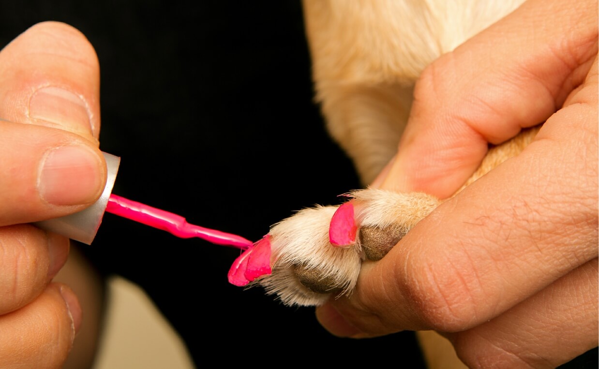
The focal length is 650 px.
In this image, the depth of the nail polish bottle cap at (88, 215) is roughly 10.9 centimeters.
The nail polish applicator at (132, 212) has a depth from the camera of 11.3 centimeters.
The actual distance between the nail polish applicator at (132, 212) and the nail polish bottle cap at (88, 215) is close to 0.8 centimeters.
